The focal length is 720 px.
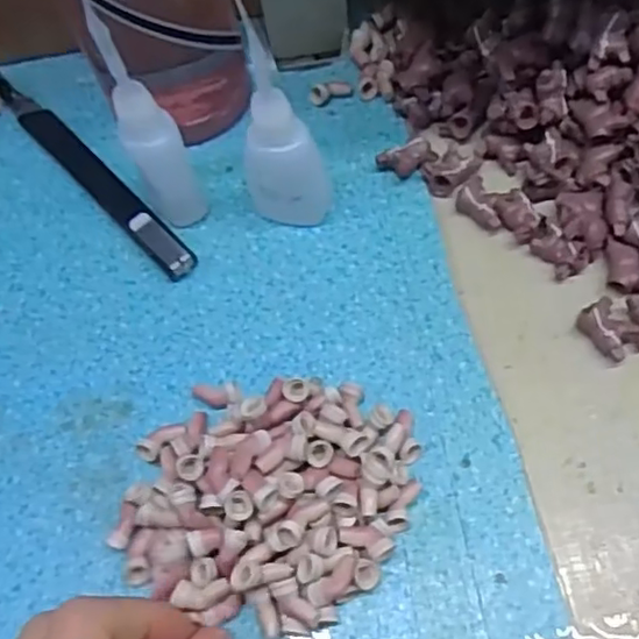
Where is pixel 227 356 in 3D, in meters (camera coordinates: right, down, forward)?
(-0.038, 0.016, 0.304)

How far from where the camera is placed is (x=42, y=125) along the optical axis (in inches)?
14.43

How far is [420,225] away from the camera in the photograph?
32.3 cm

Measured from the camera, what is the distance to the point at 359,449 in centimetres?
26.2

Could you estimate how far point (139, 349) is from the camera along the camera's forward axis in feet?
1.015

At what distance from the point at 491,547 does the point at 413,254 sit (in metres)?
0.130

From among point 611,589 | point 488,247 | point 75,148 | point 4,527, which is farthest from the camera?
point 75,148

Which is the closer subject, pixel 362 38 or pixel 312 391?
pixel 312 391

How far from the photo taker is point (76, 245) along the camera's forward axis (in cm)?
33.7

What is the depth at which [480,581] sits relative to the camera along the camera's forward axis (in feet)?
0.818

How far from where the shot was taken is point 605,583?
245 millimetres

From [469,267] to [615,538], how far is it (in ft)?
0.412

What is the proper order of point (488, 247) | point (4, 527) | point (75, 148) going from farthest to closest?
point (75, 148) > point (488, 247) > point (4, 527)

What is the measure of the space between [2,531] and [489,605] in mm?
184

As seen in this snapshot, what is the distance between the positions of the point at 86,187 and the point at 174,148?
0.206 feet

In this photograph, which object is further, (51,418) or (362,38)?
(362,38)

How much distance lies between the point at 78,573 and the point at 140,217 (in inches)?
5.98

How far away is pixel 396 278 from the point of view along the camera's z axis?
0.312 metres

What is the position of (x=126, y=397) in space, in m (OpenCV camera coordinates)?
(-0.078, 0.032, 0.300)

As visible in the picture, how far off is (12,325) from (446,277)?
0.187 m

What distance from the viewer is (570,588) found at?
0.245m

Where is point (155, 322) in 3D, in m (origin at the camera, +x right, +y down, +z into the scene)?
(-0.069, 0.002, 0.315)

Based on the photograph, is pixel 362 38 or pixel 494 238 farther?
pixel 362 38
